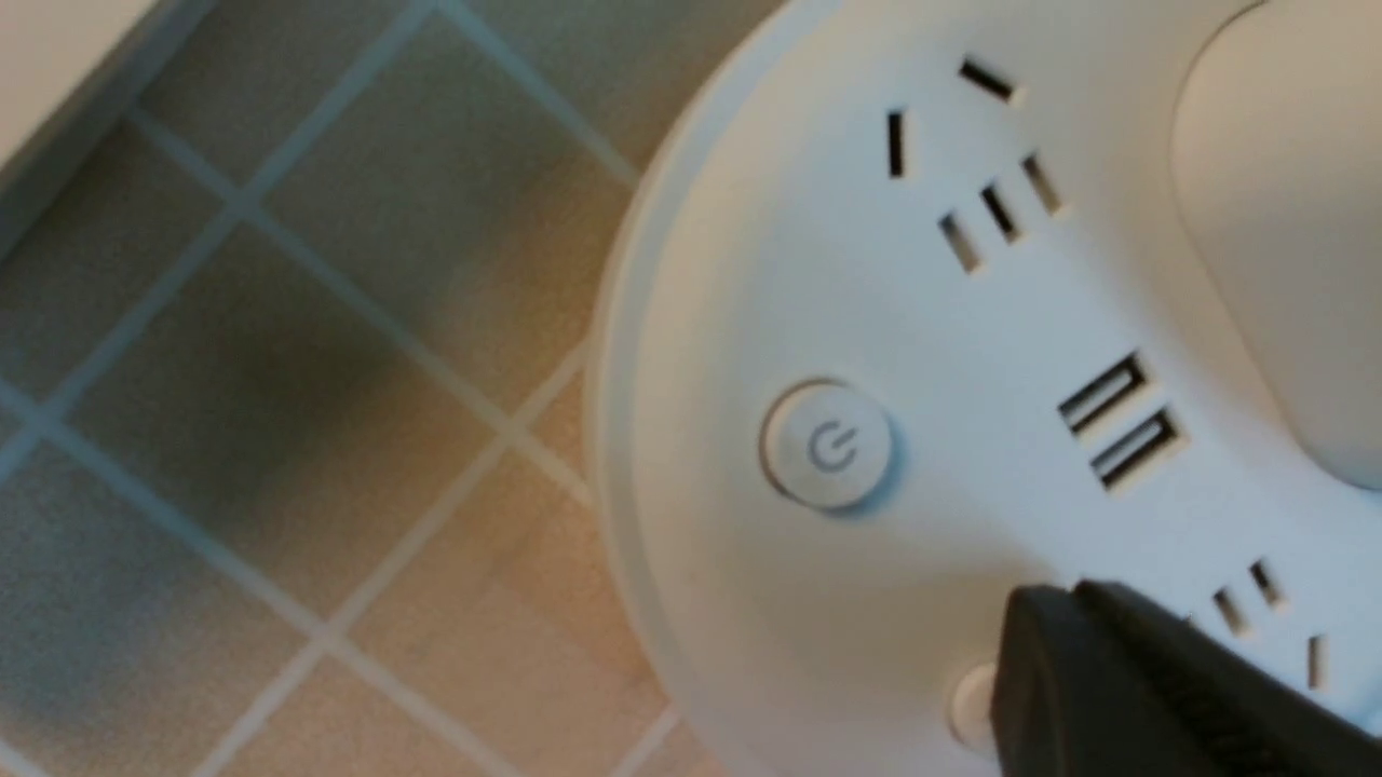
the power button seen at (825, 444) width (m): 0.016
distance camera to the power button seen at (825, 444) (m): 0.114
